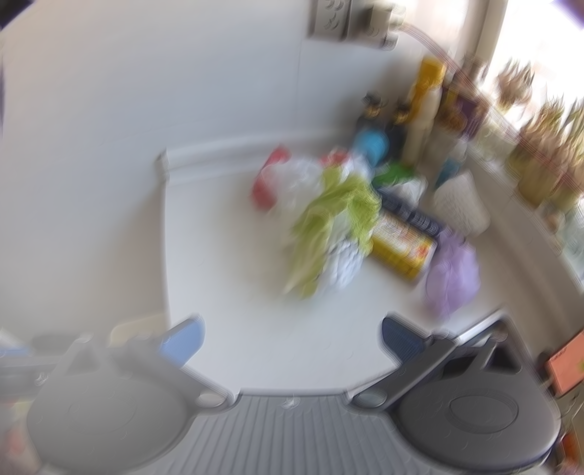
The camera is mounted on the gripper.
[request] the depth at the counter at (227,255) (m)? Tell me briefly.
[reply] It's about 0.387 m away.
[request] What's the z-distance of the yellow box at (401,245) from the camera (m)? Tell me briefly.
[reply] Roughly 0.386 m.
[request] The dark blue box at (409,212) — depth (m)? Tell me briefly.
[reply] The depth is 0.423 m.
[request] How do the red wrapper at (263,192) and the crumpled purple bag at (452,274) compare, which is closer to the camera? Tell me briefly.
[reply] The crumpled purple bag is closest.
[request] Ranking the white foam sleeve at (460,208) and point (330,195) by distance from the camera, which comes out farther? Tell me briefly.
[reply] The white foam sleeve at (460,208) sits farther back.
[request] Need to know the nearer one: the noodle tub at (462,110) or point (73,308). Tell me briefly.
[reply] The noodle tub at (462,110) is nearer.
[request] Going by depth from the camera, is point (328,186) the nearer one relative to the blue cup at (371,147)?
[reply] yes
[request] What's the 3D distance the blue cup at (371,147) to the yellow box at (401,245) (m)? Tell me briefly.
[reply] Looks like 0.192 m.
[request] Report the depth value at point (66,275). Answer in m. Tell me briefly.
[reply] 0.560 m or so.
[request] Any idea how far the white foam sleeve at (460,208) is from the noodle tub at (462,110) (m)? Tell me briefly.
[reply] Around 0.235 m.
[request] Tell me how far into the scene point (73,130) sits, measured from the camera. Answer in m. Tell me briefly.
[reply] Depth: 0.325 m.
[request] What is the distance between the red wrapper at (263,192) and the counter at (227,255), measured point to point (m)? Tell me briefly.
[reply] Estimated: 0.115 m.
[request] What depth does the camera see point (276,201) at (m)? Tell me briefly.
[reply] 0.421 m or so.
